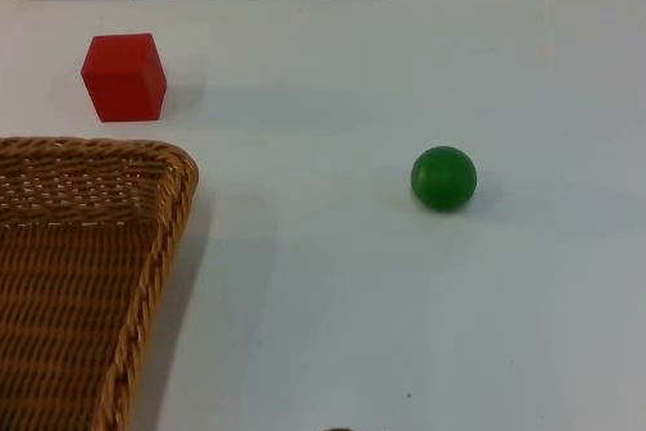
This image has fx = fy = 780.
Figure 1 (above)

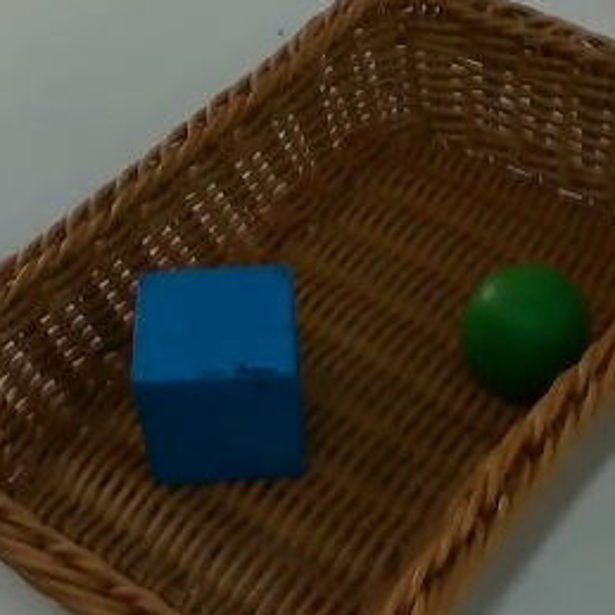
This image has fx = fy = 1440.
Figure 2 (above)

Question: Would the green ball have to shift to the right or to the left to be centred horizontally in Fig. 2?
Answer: left

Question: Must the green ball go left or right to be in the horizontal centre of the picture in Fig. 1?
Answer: left

